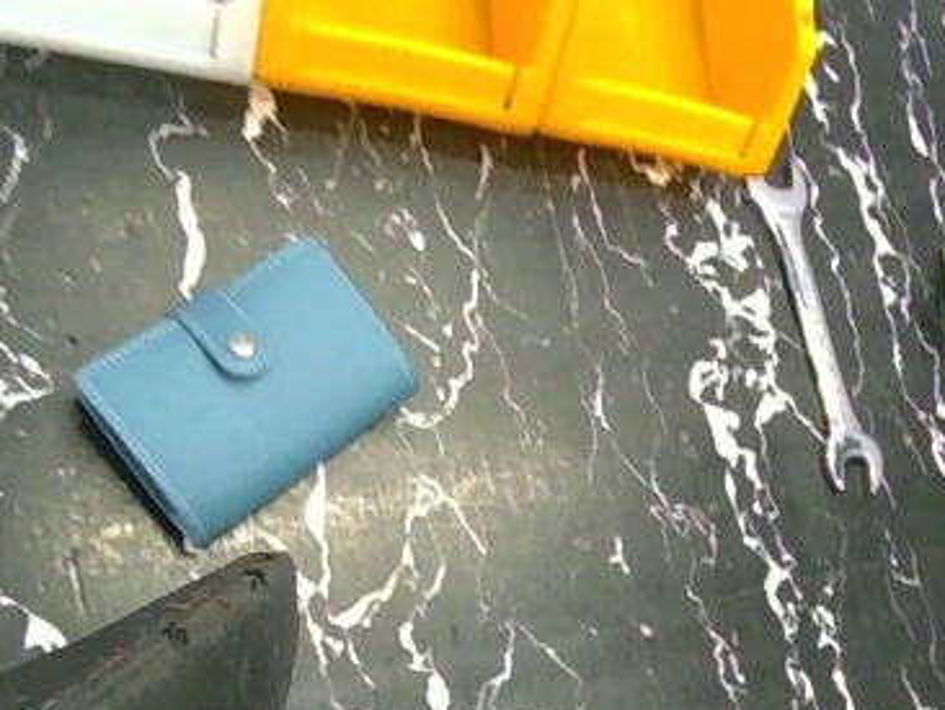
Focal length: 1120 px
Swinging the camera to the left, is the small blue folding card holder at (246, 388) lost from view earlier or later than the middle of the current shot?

Later

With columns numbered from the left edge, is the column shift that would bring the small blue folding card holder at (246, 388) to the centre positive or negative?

Positive

